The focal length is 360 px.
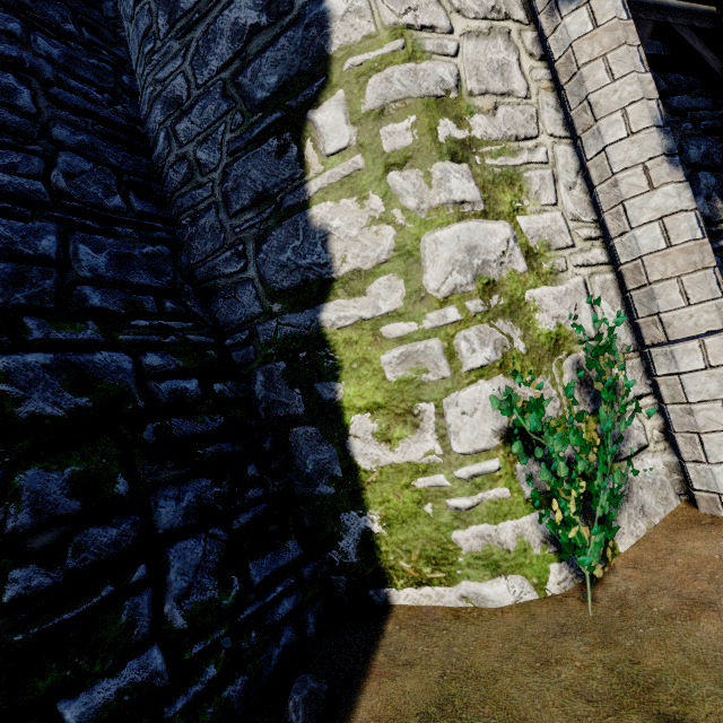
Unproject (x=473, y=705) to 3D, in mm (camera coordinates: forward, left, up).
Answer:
(2012, -626, -1914)

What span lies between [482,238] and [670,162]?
1.62 m

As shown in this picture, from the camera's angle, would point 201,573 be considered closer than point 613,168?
Yes

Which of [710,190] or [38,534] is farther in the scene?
[710,190]

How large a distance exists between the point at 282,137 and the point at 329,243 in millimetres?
1146

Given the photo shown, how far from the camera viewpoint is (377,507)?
10.3ft

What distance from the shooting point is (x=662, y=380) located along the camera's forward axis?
120 inches

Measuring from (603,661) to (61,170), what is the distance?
5.66 meters

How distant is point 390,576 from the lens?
3.11 meters

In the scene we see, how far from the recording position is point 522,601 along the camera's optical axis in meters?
2.72

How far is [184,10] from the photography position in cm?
388

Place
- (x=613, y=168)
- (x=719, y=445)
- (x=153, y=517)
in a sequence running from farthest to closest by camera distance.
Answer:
(x=613, y=168) → (x=719, y=445) → (x=153, y=517)

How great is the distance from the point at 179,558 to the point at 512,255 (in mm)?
3402

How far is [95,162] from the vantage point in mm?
3803

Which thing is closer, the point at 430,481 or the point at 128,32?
the point at 430,481

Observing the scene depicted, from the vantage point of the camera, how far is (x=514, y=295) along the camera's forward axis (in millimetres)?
2984

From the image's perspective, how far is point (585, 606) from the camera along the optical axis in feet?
8.26

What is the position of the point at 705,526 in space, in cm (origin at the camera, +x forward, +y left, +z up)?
(284, -271, -130)

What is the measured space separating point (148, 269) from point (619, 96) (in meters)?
4.49

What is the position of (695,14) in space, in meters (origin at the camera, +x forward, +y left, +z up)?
(4.13, -3.82, 3.97)

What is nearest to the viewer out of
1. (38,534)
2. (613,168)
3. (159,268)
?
(38,534)

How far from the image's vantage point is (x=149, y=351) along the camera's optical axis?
10.3 ft

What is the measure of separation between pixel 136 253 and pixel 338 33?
270 centimetres
